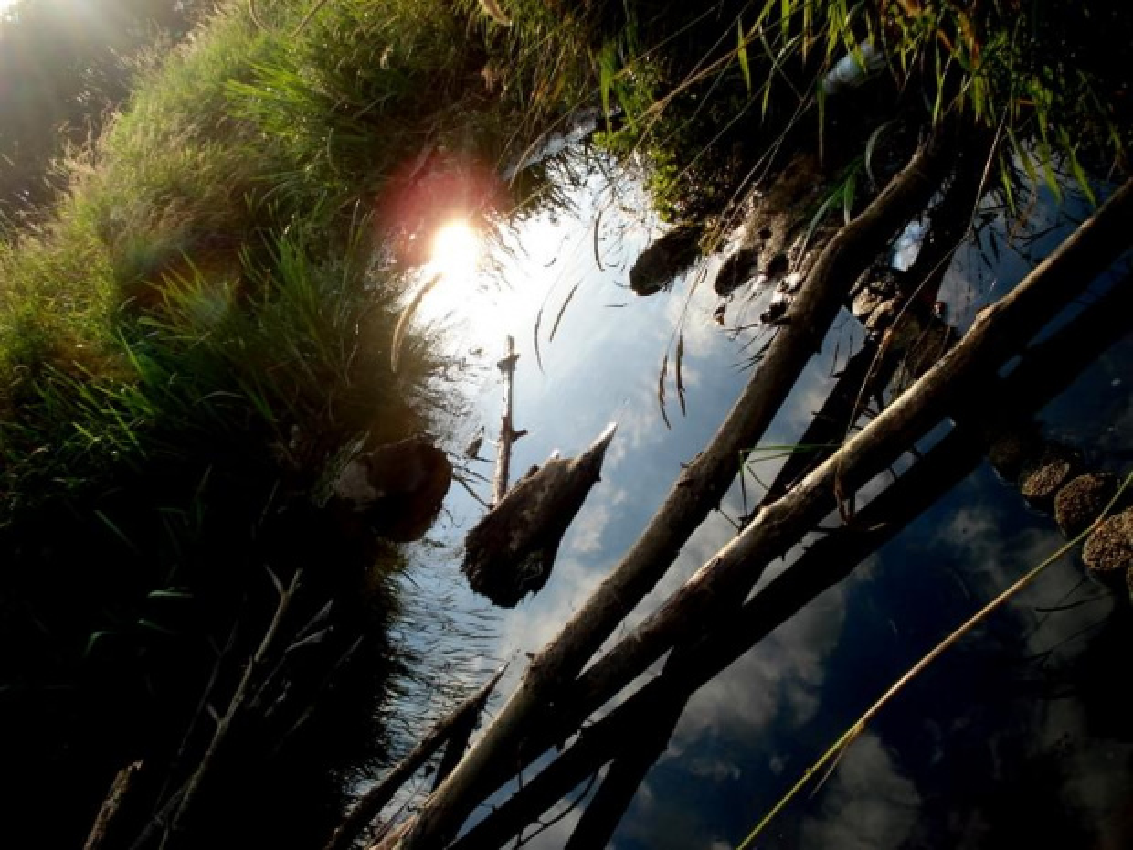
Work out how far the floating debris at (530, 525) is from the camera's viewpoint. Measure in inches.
48 inches
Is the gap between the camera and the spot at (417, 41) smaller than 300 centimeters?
yes
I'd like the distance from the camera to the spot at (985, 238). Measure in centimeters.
93 centimeters
